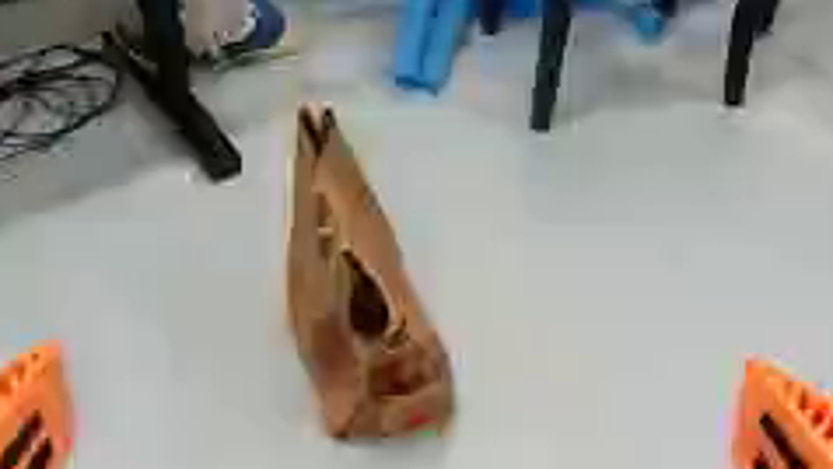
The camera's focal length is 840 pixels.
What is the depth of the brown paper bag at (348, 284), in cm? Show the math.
Physical span: about 41.6 cm
Edge pixels: (297, 136), (400, 430)
Apparent span = sqrt((400 - 297)^2 + (430 - 136)^2) = 312 px
Distance = focal length * physical span / apparent span = 840 * 41.6 / 312 = 112.0 cm
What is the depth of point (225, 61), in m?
1.851
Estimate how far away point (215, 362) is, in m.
1.235
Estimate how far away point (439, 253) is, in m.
1.405
